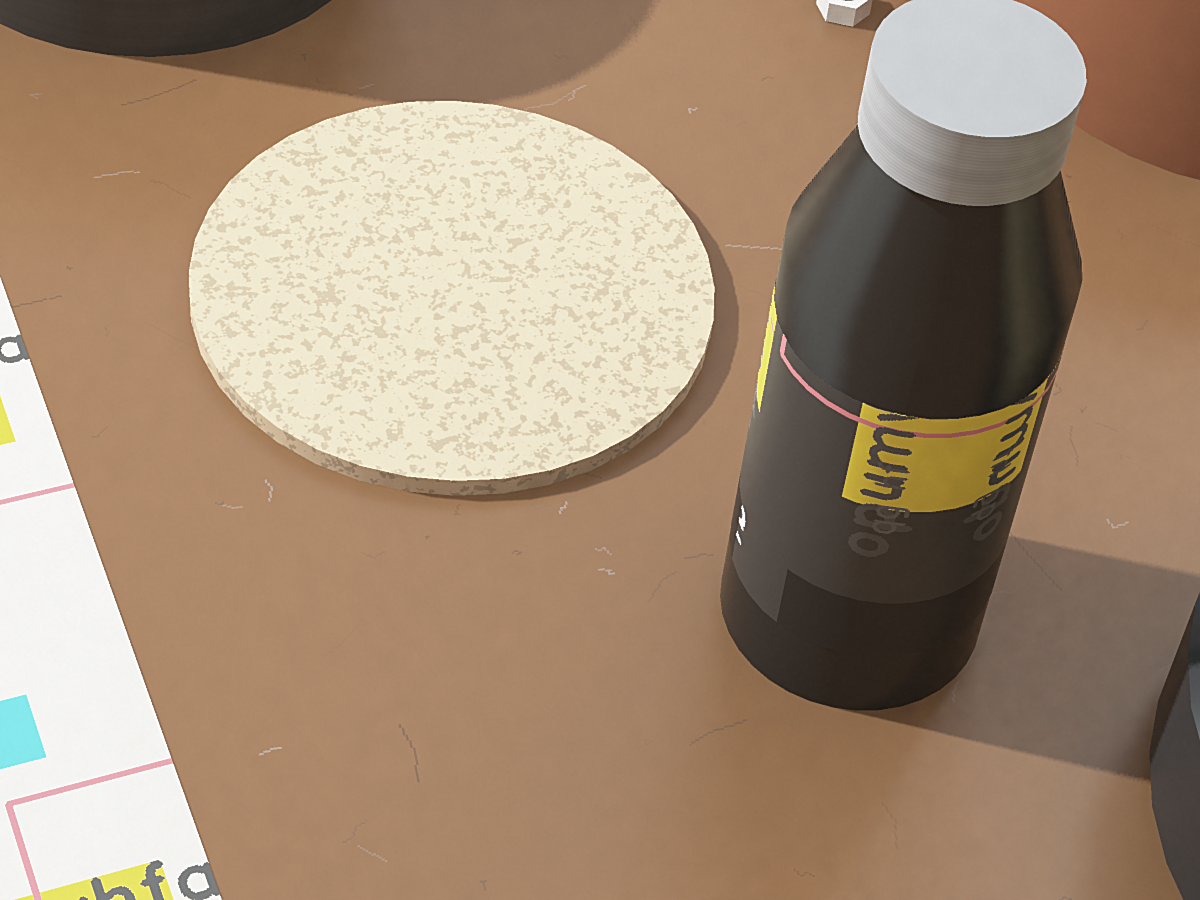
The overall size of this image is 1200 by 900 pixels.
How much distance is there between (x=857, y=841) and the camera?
0.471m

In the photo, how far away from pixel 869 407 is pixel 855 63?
0.174 m

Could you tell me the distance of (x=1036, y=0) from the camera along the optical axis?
581 mm

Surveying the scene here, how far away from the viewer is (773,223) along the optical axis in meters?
0.561

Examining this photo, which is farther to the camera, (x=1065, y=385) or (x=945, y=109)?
(x=1065, y=385)

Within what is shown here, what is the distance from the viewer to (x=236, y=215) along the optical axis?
0.545 meters

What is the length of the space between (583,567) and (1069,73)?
13.5 centimetres

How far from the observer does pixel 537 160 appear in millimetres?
561

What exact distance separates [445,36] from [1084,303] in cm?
13.7

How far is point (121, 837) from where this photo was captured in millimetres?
460

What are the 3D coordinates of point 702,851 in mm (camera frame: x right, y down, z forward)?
(16, 63, 468)

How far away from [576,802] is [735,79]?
0.577 feet

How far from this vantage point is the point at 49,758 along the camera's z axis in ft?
1.537

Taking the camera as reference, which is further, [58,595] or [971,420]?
[58,595]

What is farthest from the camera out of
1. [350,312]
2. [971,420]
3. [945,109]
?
[350,312]

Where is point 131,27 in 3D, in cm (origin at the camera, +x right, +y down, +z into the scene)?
(-9.0, -8.1, 57.1)

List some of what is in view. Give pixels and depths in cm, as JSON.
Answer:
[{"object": "bottle", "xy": [908, 360], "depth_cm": 42.5}]

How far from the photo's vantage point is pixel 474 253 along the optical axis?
0.544 metres
